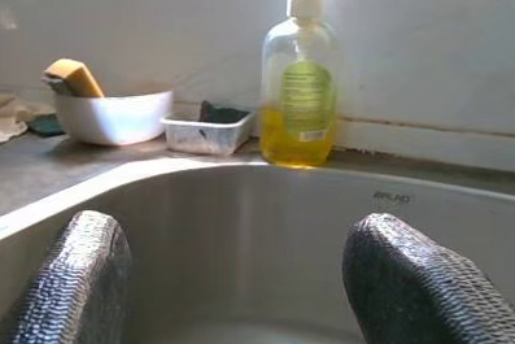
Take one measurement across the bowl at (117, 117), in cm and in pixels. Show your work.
Physical size ≈ 10.9 cm
Edges: (59, 120), (164, 116)
Size in the image = √((164 − 59)² + (120 − 116)²) = 105 px
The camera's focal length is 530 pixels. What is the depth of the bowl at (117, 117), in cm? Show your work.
Distance = focal length × physical size / size in the image = 530 × 10.9 / 105 = 55.0 cm
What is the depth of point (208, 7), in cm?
54.4
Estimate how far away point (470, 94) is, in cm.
44.7
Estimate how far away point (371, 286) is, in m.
0.091
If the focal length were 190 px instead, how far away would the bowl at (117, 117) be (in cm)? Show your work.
Distance = focal length × physical size / size in the image = 190 × 10.9 / 105 = 19.7 cm
